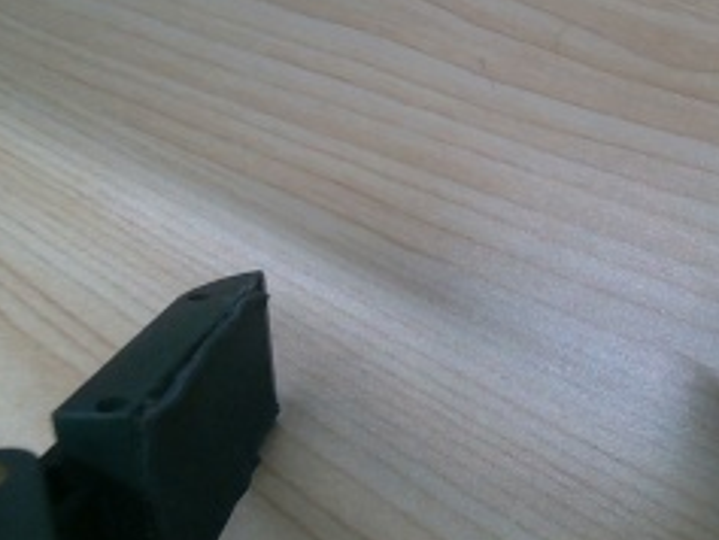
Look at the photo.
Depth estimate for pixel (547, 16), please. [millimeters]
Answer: 150 millimeters
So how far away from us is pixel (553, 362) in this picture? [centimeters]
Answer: 11.0 centimeters
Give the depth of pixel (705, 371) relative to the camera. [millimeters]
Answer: 106 millimeters
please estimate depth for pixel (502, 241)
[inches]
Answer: 4.8 inches
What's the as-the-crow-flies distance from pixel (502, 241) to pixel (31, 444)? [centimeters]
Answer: 8.5 centimeters
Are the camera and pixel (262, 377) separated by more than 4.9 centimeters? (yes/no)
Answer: Yes
